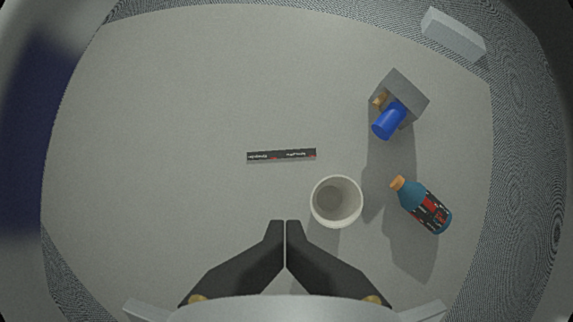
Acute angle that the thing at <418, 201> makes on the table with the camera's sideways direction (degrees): 38
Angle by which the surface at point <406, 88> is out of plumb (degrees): 90
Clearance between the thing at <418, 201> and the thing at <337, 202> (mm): 85
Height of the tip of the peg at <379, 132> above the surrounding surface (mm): 65
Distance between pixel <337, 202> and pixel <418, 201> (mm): 159
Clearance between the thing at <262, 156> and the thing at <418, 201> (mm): 158
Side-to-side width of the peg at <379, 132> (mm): 41
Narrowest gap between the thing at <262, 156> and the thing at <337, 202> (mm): 57
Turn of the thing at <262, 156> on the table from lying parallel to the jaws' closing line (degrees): 3
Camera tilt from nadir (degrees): 9
